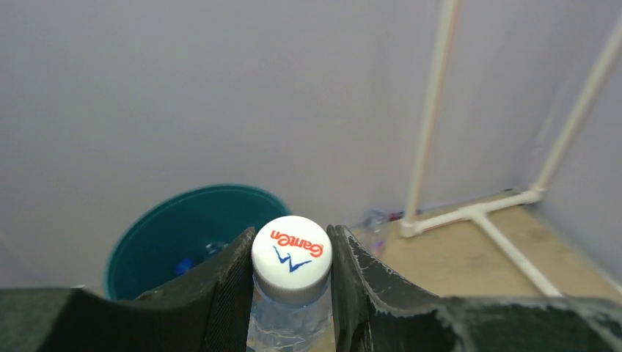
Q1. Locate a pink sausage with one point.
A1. I can't see the pink sausage here.

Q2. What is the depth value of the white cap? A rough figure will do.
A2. 4 inches.

